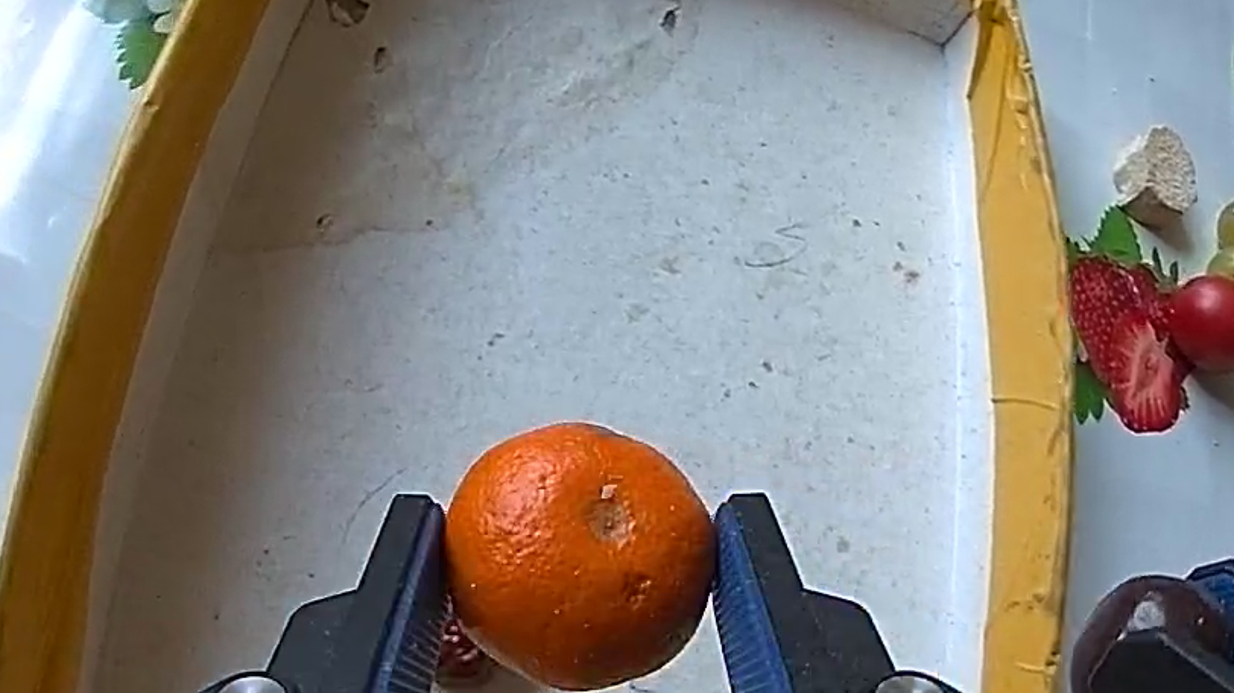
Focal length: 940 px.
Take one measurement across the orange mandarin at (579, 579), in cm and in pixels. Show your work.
Physical size: about 3.5 cm
Opposite edges: (579, 423), (579, 692)
Size in pixels = 692 - 423 = 269 px
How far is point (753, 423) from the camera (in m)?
0.21
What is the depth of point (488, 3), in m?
0.23
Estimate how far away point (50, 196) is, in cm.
19.1
